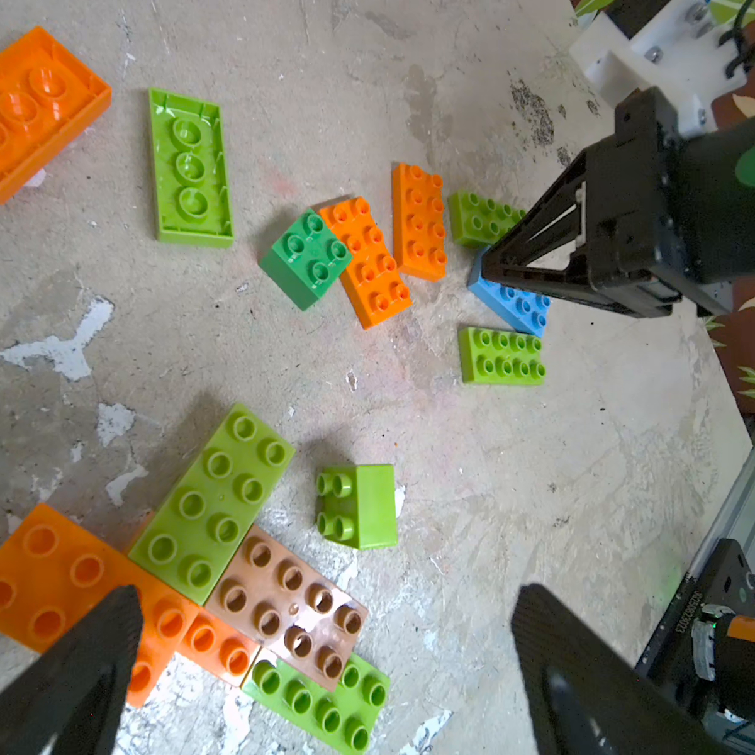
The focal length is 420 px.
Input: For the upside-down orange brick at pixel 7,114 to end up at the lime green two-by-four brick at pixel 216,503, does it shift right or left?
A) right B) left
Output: A
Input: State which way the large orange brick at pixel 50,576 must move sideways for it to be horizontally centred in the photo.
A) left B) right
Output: B
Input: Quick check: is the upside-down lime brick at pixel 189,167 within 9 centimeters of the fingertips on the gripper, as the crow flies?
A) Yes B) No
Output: B
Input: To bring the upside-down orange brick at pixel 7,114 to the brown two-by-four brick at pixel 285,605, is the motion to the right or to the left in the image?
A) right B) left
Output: A
